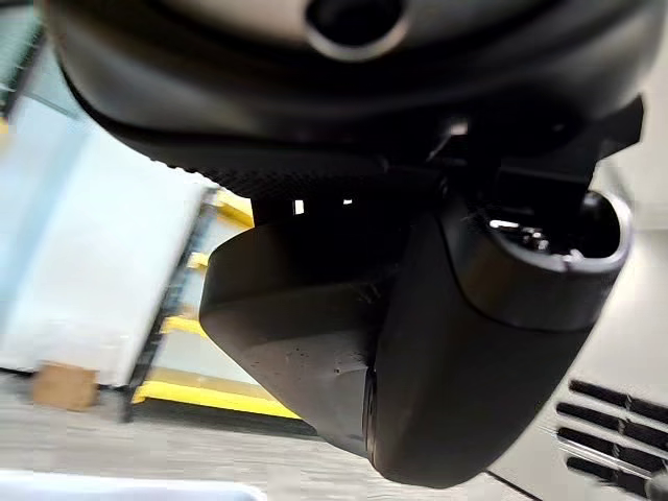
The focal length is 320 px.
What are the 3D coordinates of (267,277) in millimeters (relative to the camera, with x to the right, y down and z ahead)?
(-23, 3, 93)

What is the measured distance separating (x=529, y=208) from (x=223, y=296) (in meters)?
0.08

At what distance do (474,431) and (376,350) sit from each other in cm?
3.4

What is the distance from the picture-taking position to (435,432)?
0.09 metres

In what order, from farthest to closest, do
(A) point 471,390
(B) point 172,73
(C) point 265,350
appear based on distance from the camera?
1. (C) point 265,350
2. (A) point 471,390
3. (B) point 172,73

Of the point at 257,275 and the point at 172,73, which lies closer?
the point at 172,73

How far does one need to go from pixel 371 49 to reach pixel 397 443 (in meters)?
0.10

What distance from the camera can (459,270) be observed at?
2.48 inches

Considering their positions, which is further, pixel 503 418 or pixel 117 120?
pixel 503 418

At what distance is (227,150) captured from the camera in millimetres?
64

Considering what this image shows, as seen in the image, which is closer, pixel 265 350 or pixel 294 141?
pixel 294 141

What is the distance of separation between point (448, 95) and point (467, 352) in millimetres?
52

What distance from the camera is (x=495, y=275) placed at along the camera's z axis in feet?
0.20

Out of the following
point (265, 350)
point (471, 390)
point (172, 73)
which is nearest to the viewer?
point (172, 73)

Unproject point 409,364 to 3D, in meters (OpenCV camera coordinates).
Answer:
(0.017, 0.026, 0.084)

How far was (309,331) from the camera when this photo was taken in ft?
0.32

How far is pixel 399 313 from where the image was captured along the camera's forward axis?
86mm

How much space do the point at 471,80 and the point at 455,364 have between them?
0.06m

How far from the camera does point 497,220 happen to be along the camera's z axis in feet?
0.21

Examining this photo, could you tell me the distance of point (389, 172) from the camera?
0.07m

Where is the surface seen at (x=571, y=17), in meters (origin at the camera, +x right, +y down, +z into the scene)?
(0.032, -0.036, 0.044)

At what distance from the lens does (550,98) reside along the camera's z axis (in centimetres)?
5.3

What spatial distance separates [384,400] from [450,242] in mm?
55
